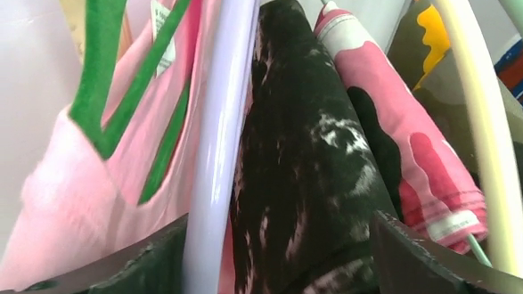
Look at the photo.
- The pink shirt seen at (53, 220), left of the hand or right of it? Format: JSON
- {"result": "left"}
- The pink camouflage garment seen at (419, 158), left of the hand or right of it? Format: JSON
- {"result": "right"}
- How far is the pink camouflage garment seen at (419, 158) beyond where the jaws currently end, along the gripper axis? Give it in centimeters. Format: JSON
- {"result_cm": 6.0}
